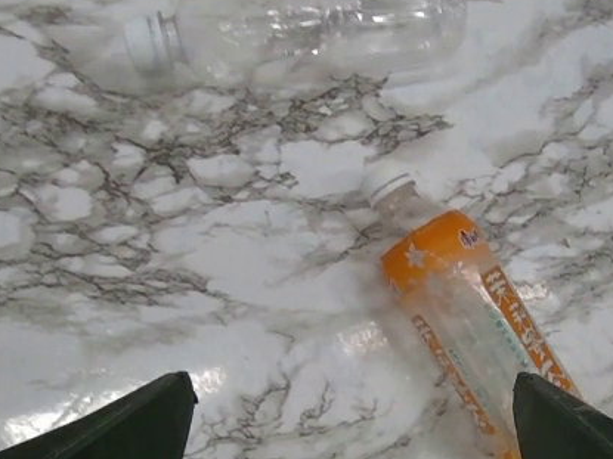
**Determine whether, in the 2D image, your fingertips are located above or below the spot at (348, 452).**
above

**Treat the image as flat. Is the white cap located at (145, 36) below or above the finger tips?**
above

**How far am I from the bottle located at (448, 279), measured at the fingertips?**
approx. 18.7 centimeters

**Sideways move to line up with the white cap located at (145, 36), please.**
left 12.5 centimeters

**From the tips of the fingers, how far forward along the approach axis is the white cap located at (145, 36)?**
approx. 25.4 centimeters

